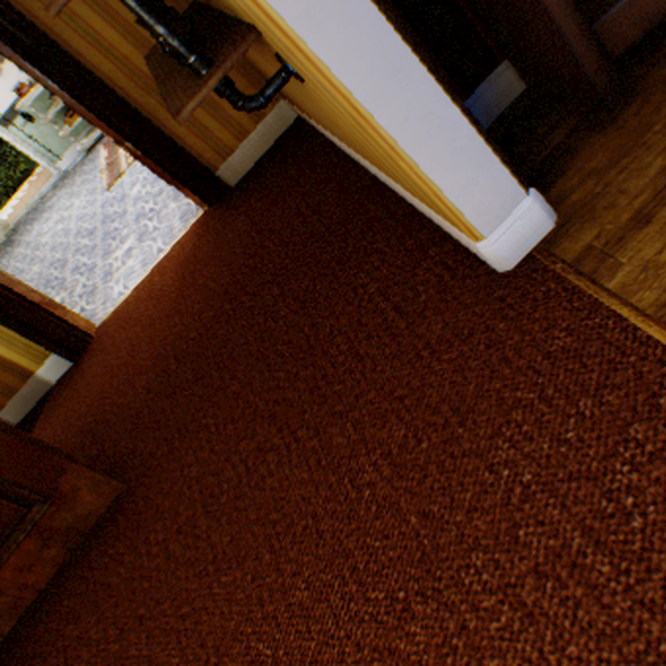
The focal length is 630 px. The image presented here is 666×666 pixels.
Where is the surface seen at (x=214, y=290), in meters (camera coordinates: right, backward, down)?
(-0.67, -3.58, -0.26)

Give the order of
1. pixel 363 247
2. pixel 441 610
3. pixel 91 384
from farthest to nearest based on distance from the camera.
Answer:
1. pixel 91 384
2. pixel 363 247
3. pixel 441 610

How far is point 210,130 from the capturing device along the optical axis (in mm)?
4001

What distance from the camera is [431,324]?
221 cm

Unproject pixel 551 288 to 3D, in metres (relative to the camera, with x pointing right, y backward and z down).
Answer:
(0.68, -1.92, -0.15)

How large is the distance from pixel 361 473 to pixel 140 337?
2320 millimetres

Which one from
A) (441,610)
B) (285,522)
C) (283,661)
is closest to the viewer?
(441,610)

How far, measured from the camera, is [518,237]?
201cm

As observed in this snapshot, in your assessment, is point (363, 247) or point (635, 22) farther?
point (363, 247)

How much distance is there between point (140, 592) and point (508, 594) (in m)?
1.61

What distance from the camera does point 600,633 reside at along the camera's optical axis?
4.53 ft

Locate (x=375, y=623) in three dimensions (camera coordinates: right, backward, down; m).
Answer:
(0.12, -1.77, 0.77)

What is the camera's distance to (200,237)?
416 cm

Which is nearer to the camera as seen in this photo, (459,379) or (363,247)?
(459,379)

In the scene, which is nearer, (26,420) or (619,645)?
(619,645)

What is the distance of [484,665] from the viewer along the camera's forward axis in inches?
59.7

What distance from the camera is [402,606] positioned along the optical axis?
5.71 ft

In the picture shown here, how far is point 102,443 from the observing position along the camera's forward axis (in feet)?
11.6

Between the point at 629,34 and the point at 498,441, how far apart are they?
1456mm

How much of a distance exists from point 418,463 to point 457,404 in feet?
0.70

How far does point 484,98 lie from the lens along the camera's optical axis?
98.5 inches

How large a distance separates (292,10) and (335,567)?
157cm

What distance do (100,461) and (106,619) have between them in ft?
3.18
